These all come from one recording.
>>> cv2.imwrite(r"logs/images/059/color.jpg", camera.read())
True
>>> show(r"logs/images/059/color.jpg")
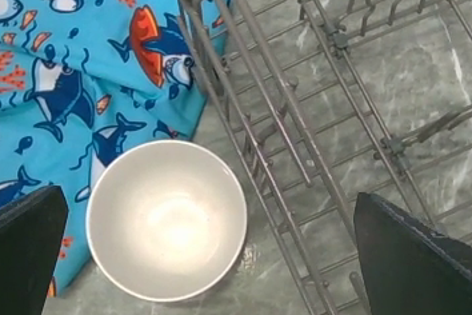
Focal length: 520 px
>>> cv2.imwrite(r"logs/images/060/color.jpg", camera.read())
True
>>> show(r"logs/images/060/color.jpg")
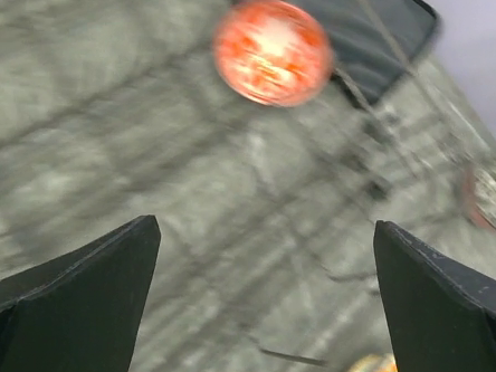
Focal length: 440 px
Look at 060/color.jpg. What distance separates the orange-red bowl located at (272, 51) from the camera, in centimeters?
49.1 cm

